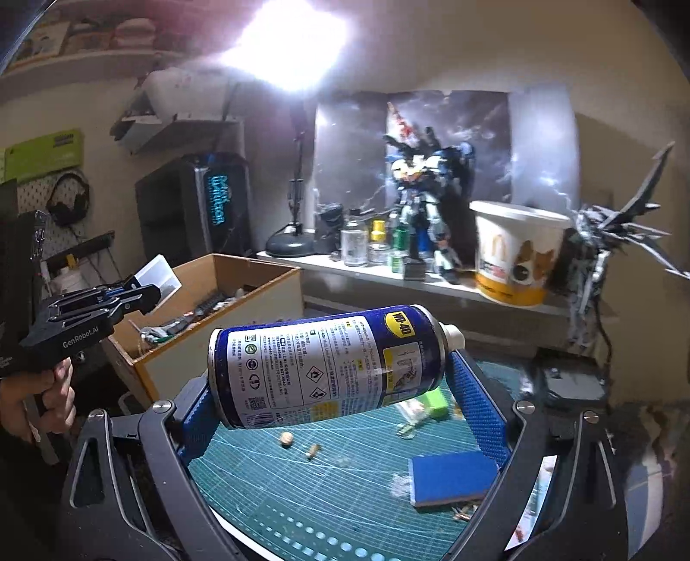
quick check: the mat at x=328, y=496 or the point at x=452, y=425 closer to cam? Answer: mat at x=328, y=496
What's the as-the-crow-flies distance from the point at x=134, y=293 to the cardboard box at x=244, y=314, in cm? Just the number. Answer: 20.2
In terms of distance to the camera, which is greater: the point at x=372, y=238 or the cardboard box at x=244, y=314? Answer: point at x=372, y=238
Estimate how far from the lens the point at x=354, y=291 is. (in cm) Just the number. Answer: 62.4
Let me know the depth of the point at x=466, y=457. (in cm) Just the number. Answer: 25.6
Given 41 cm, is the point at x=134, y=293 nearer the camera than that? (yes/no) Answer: Yes.
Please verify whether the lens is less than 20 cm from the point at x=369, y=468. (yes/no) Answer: No.
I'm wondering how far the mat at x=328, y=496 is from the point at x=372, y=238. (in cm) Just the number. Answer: 45.4
